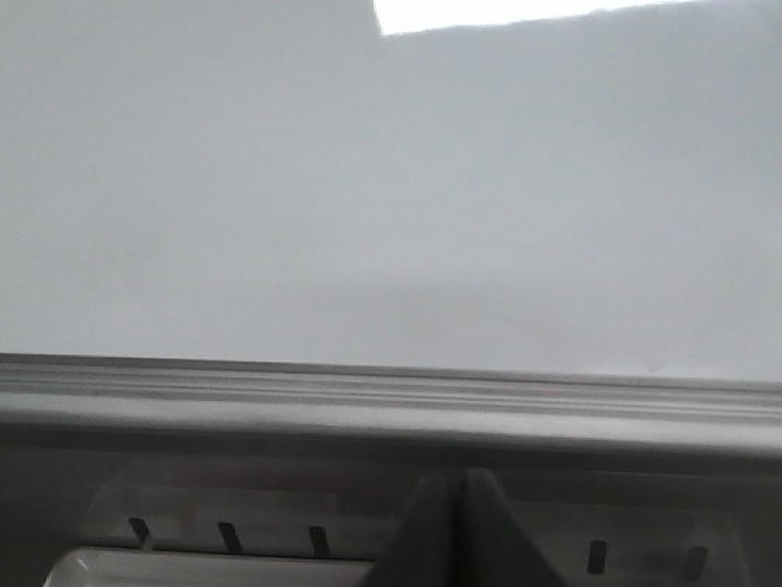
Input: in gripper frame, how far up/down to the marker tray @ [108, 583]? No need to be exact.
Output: 6 inches down
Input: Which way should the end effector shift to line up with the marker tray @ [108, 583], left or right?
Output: left
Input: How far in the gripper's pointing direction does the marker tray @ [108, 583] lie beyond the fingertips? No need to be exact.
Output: 7 inches
